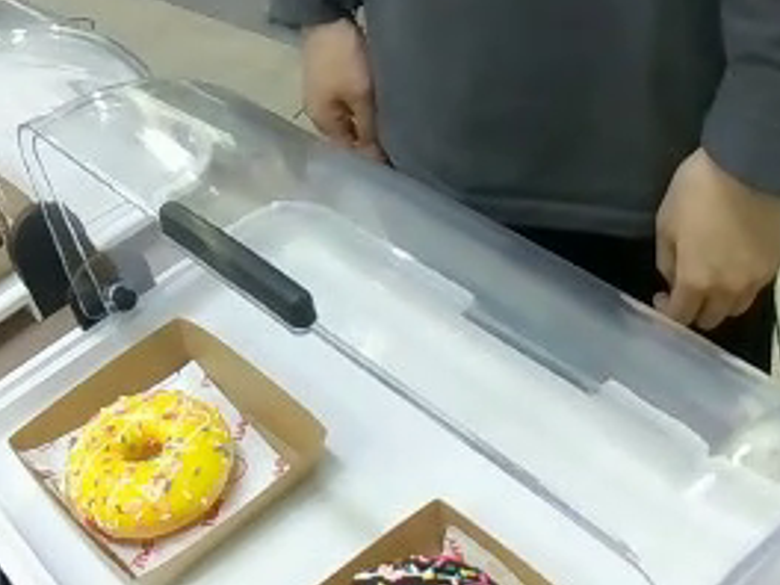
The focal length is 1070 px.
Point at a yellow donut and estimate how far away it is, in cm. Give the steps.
Location: (152, 462)
Endpoints: (72, 503), (225, 427)
Size in the image = sqrt((225 - 72)**2 + (503 - 427)**2) = 171 px
Actual size ~ 9.1 cm
Distance = focal length * actual size / size in the image = 1070 * 9.1 / 171 = 56.9 cm
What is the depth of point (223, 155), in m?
0.533
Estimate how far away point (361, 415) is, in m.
0.589
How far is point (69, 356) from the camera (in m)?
0.652
